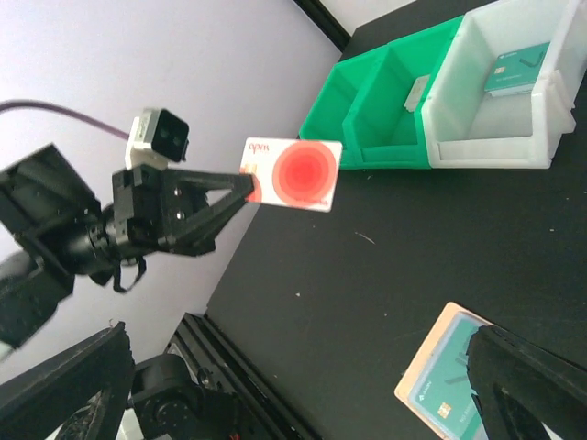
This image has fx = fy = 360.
Question: A person stands across from the camera looking straight at it. To that person, is the thin card at (294, 173) on the left or right side of the teal credit card at (441, 393)? Return JSON.
Answer: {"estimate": "right"}

Question: Tracing a straight line with your finger from the thin card at (294, 173) toward the teal credit card at (441, 393), do you move left or right? Return JSON.
Answer: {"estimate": "right"}

